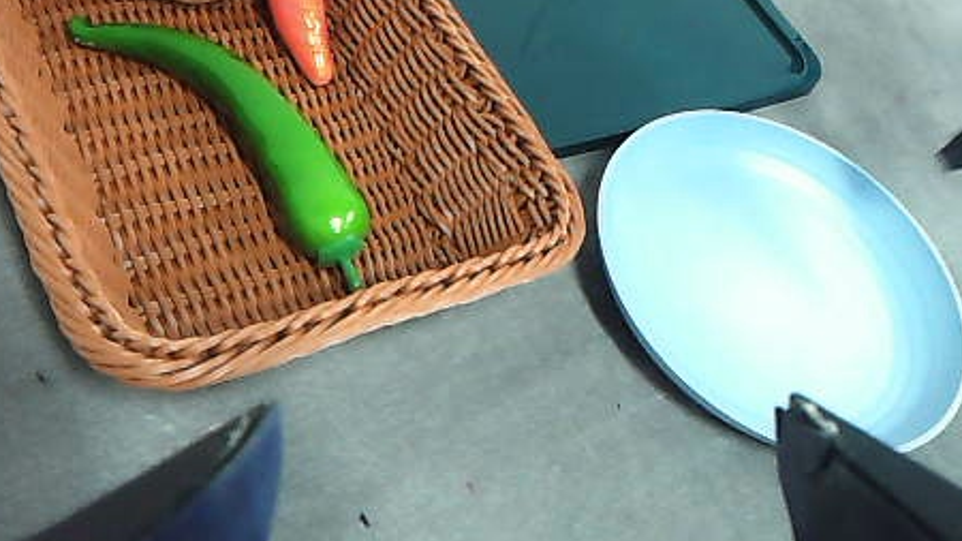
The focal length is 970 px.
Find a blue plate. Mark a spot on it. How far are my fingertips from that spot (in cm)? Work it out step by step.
Where the fingertips would meet: pixel (532, 430), depth ≈ 13.3 cm
Blue plate: pixel (858, 362), depth ≈ 47.9 cm
Forward = object depth - fingertip depth = 47.9 - 13.3 = 34.6 cm
Right of the fingertips ≈ 16.0 cm
Down from the fingertips ≈ 3.6 cm
Total distance = sqrt(forward^2 + right^2 + down^2) = sqrt(34.6^2 + 16.0^2 + 3.6^2) = 38.3 cm
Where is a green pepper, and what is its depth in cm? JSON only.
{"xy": [249, 120], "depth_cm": 40.1}
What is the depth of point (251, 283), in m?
0.38
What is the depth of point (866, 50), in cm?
65.2
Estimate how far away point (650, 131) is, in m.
0.50
